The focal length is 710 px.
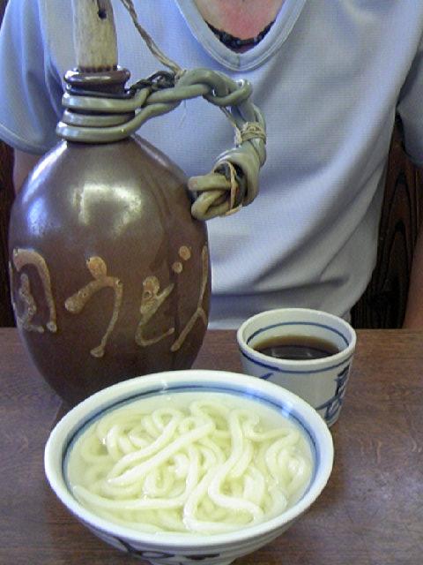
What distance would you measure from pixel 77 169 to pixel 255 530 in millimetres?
372

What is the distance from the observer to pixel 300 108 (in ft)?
3.73

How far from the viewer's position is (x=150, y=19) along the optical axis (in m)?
1.12

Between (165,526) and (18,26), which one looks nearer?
(165,526)

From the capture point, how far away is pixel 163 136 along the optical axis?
3.80 ft

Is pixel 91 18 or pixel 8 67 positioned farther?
pixel 8 67

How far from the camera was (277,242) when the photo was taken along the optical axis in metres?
1.14

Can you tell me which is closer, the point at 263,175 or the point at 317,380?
the point at 317,380

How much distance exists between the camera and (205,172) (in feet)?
3.87

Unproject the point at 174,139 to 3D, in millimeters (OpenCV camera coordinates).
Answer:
(-59, -233, 1153)

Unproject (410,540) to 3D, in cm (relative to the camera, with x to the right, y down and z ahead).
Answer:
(17, 22, 60)

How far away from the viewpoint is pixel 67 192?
67cm

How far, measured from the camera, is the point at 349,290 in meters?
1.24

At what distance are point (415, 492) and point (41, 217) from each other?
0.43 metres

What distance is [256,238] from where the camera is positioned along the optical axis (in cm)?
115

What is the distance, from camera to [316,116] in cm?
114

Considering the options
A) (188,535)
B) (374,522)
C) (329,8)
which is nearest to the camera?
(188,535)

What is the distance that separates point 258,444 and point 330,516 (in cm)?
9

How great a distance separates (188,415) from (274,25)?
2.22 ft

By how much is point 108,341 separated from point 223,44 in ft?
1.96

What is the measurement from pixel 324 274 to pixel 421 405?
435 mm

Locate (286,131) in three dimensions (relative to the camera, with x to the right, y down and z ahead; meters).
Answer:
(0.12, -0.24, 1.15)

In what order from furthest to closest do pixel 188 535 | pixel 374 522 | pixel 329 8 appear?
pixel 329 8, pixel 374 522, pixel 188 535
